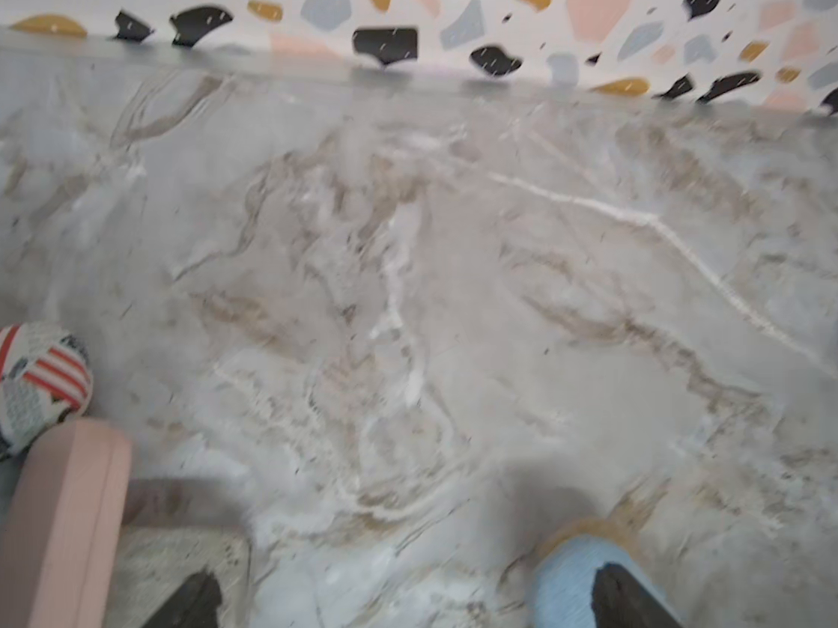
> What is the depth gap between the gripper fingertips and the pink case at (43, 565), along the approach direction only? Reply in plain English.
To be level with the pink case at (43, 565), the gripper must still advance 67 mm.
> From where this photo was taken, how far away is the stone case at (174, 558)? Reply in plain English.
Measured from the camera, the stone case at (174, 558) is 225 mm away.
> How much do the fingers need to go left or right to get in line with the stone case at (174, 558)? Reply in plain English.
To be in line with the stone case at (174, 558), the fingertips should slide 102 mm left.
> How far should you strafe to line up with the pink case at (43, 565)? Reply in plain English.
The lateral shift required before the jaws line up with the pink case at (43, 565) is 136 mm left.
